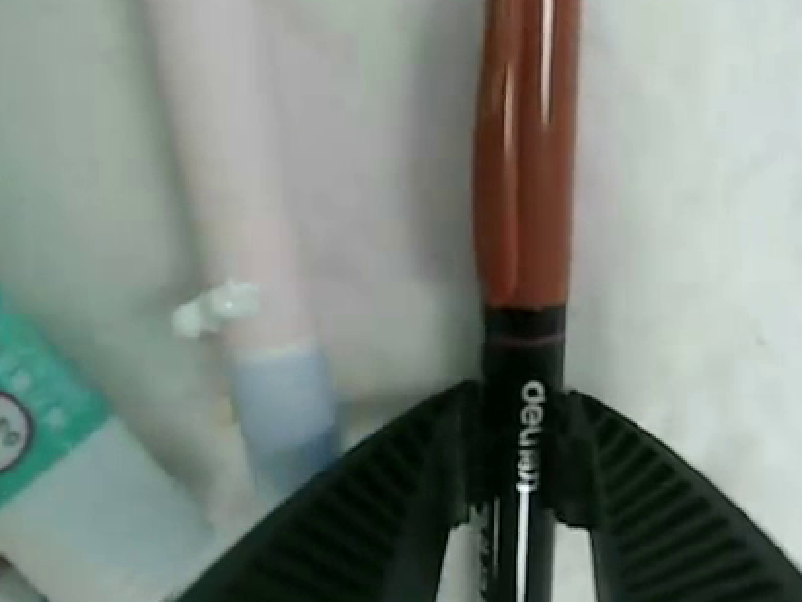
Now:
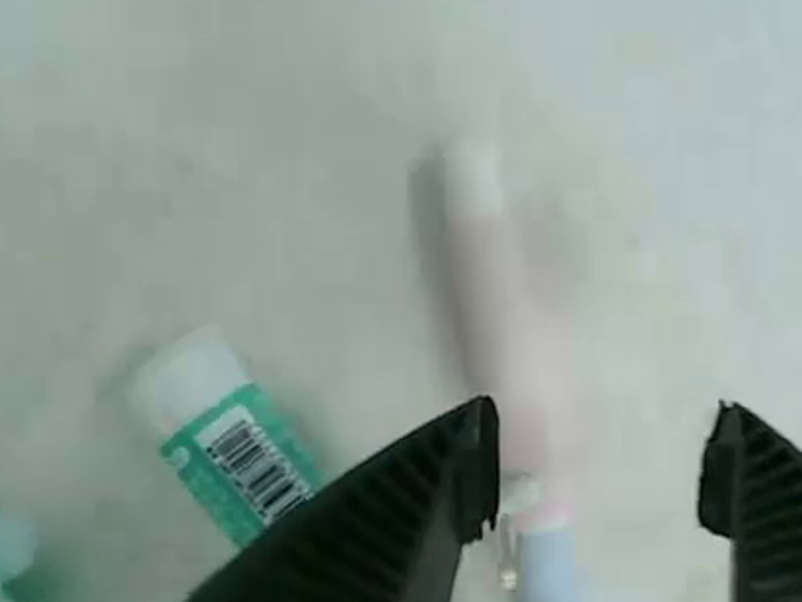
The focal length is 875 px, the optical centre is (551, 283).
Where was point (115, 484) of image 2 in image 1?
out of view
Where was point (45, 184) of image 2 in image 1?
out of view
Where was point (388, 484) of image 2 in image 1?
on the gripper
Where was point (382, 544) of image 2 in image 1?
on the gripper
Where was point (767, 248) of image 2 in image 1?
out of view
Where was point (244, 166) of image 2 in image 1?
out of view
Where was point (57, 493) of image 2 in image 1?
out of view
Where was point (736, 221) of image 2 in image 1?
out of view
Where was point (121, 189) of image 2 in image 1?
out of view
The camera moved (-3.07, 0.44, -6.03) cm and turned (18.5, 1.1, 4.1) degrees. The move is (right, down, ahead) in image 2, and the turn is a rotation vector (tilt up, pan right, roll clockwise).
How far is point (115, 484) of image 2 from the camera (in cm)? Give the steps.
In image 1: out of view, so can't triangulate
Depth ≈ 17.8 cm
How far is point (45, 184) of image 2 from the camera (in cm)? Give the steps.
In image 1: out of view, so can't triangulate
Depth ≈ 18.1 cm
